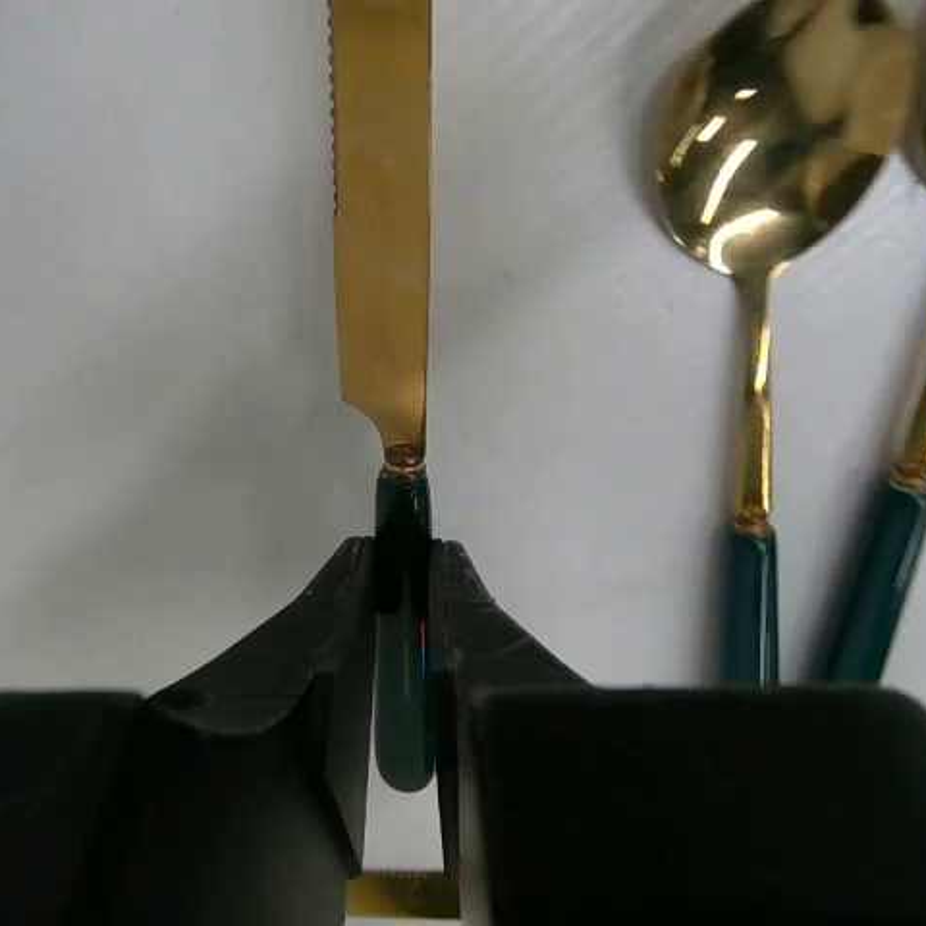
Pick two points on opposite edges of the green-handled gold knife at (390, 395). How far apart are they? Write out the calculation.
Actual span ≈ 1.4 cm
Edge pixels: (343, 395), (424, 395)
Span in pixels = 424 - 343 = 81 px
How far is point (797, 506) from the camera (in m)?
0.168
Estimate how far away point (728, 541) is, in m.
0.169
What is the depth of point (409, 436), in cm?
13.1
